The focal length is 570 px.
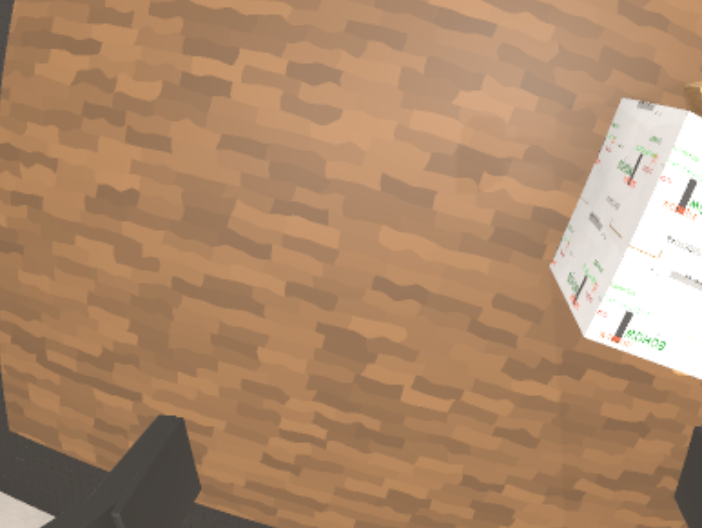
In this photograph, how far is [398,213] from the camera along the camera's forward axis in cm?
33.4

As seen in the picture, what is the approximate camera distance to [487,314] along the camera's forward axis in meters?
0.346

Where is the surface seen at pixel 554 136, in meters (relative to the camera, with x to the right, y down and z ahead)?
(0.113, -0.074, 0.304)

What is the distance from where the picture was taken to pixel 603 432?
0.361m

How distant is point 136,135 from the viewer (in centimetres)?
34.2

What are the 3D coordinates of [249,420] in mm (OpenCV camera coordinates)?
(-76, 111, 400)

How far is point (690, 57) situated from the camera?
0.273 meters

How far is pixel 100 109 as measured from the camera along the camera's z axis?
0.340 metres

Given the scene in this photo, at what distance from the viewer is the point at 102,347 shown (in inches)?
15.74

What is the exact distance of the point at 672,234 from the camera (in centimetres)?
21.5

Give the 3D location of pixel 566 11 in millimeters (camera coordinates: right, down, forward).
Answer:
(113, -143, 280)

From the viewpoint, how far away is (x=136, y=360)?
1.306ft
